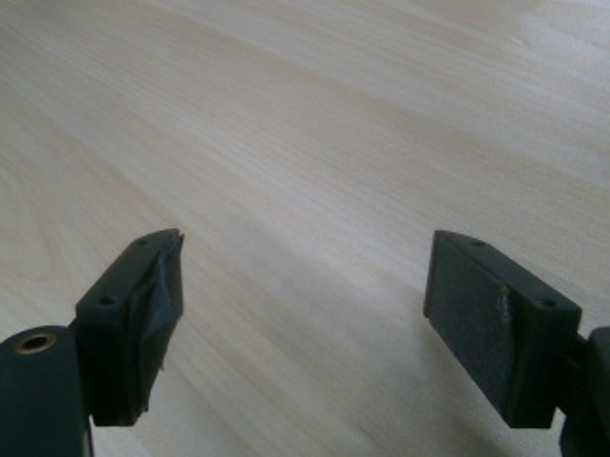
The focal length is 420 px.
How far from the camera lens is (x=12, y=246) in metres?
0.159

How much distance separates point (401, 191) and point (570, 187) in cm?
4.9

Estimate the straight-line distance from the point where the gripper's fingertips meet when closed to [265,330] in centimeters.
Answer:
3.0

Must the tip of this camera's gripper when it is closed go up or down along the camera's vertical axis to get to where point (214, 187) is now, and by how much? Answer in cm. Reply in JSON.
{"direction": "up", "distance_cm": 2.2}

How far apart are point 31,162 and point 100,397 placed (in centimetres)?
15.7

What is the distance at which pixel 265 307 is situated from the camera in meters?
0.130

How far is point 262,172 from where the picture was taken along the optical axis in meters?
0.153

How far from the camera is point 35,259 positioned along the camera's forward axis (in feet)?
0.503

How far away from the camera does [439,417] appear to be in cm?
11.0

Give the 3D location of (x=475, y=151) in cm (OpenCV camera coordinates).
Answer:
(5.6, -2.5, 14.2)

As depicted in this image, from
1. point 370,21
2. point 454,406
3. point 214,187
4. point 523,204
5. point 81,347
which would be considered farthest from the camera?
point 370,21

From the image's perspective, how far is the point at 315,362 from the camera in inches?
4.74

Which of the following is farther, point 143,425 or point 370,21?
point 370,21

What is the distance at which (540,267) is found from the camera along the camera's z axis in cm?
12.2

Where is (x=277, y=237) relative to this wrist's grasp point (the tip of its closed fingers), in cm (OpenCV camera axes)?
(-0.8, -0.4, 2.7)

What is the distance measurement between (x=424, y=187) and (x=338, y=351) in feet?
0.196

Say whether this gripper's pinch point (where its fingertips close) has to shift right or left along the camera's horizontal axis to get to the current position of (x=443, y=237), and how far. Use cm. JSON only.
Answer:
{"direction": "right", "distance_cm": 3.1}

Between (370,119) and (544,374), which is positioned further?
(370,119)

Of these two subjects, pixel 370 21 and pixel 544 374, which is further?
pixel 370 21

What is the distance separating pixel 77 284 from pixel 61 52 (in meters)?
0.141

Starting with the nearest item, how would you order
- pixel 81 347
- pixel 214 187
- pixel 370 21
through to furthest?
1. pixel 81 347
2. pixel 214 187
3. pixel 370 21

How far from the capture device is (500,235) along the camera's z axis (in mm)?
128

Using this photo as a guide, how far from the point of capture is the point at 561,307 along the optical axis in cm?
6.7

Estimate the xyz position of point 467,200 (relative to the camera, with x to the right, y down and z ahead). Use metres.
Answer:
(0.050, -0.009, 0.134)

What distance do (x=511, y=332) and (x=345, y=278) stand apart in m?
0.062

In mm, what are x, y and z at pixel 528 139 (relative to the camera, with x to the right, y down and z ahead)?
(72, -29, 140)

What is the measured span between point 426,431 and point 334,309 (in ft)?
0.129
